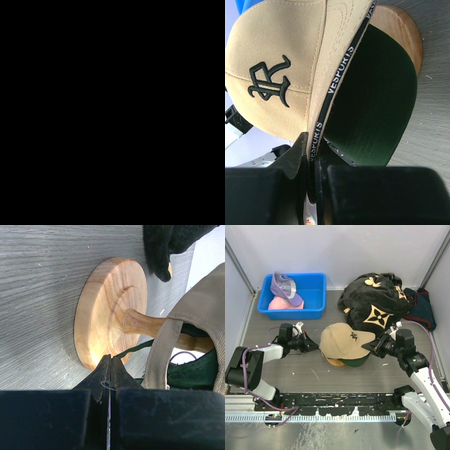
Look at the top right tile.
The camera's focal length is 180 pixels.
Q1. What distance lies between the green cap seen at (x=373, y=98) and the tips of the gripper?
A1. ~6 cm

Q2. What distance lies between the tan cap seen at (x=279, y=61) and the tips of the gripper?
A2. ~7 cm

